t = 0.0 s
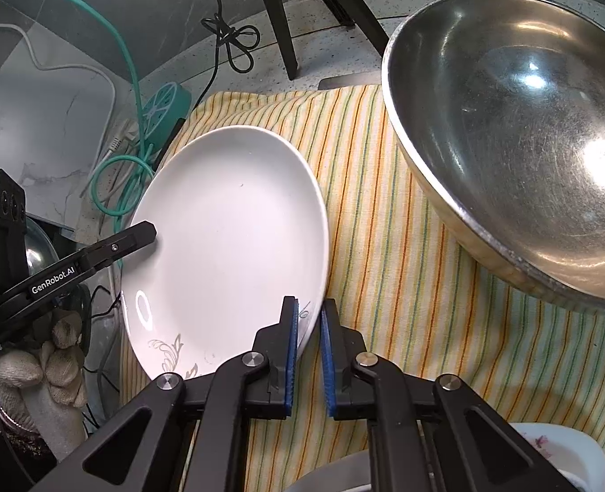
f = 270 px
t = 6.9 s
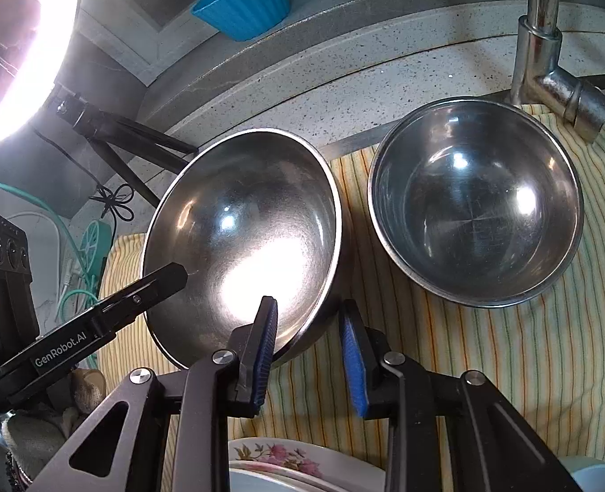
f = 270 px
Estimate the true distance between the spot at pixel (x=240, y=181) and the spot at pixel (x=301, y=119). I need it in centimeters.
13.1
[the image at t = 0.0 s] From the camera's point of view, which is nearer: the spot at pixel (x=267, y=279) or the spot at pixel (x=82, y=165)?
spot at pixel (x=267, y=279)
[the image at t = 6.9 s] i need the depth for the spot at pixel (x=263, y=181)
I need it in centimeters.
16.0
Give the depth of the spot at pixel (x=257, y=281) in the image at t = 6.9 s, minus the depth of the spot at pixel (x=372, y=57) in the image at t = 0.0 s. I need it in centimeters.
-2.9
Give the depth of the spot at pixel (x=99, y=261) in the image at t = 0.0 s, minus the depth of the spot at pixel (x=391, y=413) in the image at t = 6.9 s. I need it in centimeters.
7.5
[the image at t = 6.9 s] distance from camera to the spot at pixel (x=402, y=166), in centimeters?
12.7
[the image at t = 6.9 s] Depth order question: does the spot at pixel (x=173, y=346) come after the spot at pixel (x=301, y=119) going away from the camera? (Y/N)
N
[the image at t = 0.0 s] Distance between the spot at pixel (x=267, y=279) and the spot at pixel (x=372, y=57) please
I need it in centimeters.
20.6
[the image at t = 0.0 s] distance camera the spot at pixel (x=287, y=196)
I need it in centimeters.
14.3
